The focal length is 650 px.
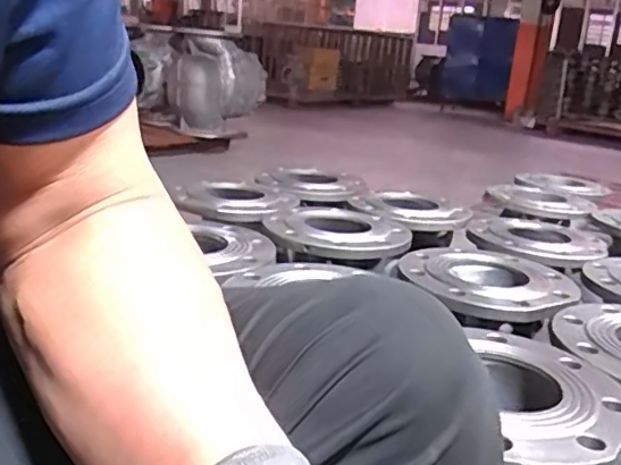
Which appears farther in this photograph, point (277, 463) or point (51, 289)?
point (51, 289)

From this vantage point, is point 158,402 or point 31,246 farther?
point 31,246

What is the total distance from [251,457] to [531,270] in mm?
663

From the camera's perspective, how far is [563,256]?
90.4 cm

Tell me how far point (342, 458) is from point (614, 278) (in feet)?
2.128

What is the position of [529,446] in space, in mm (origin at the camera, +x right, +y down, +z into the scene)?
(148, 145, 431)

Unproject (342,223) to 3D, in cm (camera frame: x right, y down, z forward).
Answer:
(4.8, -1.3, 96.1)

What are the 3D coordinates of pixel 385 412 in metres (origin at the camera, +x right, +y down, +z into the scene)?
(0.032, 0.078, 0.277)

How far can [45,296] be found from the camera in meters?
0.301

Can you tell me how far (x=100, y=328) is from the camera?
0.916 ft

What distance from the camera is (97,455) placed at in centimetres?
26.1

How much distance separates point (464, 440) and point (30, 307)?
8.13 inches

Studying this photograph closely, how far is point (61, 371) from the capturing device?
0.931 feet

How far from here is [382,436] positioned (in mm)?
276

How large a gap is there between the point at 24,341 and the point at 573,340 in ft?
1.632

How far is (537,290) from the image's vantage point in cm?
73.4

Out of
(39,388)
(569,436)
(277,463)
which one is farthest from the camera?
(569,436)

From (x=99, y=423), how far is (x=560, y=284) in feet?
2.061

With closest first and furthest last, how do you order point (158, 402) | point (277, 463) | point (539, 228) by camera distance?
point (277, 463)
point (158, 402)
point (539, 228)

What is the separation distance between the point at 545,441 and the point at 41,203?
354mm

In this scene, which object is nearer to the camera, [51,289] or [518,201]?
[51,289]

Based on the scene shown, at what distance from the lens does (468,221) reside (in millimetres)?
1040

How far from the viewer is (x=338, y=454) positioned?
0.278m
